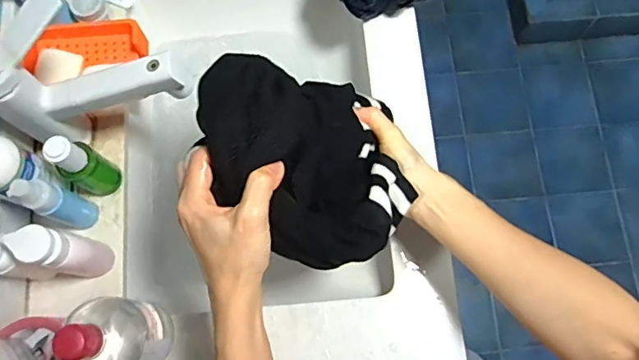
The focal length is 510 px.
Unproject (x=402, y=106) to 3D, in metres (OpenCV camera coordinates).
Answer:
(0.100, -0.088, 0.616)

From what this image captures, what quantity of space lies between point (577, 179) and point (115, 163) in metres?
1.30

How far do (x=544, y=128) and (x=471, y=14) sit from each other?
16.74 inches

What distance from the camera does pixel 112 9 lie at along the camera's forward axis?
0.64m

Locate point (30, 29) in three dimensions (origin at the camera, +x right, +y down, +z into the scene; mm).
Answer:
(-252, -132, 447)

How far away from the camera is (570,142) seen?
1485mm

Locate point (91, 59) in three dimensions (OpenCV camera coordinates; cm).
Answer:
(-27.1, -14.3, 60.8)

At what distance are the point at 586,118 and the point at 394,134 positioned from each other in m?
1.23

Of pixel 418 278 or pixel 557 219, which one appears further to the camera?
pixel 557 219

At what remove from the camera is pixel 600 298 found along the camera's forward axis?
0.40m

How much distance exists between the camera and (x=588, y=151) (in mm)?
1481

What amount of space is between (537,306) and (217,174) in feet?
0.93

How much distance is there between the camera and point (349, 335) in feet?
1.80

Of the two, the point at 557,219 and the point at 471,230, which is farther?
the point at 557,219

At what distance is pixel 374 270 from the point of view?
0.62 metres

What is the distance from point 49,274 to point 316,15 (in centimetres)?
47.4

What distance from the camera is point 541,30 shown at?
59.45 inches

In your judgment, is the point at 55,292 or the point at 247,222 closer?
the point at 247,222

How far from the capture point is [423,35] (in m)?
1.60

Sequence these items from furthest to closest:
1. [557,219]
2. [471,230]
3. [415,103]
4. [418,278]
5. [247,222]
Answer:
[557,219] → [415,103] → [418,278] → [471,230] → [247,222]

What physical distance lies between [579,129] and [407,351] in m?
1.21

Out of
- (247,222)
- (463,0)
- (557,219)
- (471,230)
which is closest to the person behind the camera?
(247,222)

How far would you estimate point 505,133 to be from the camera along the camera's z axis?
58.35 inches
